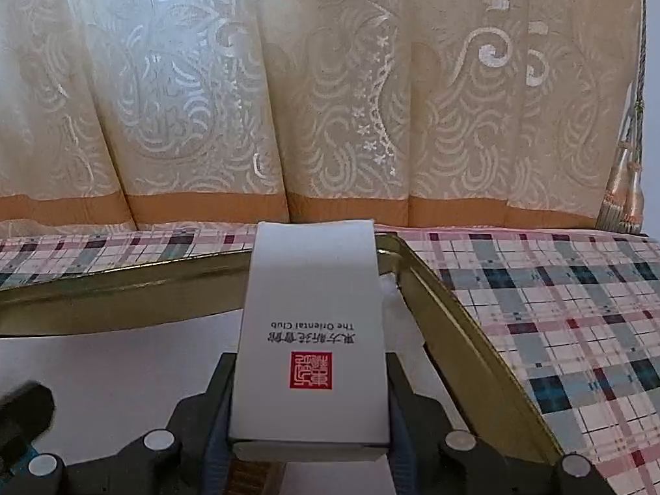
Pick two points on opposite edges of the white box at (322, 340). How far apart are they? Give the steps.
Actual size ≈ 4.0 cm
Edges: (239, 343), (383, 339)
Apparent size = √((383 − 239)² + (343 − 339)²) = 144 px
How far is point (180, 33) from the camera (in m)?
0.242
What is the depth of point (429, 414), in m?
0.087
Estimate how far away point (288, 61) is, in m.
0.267
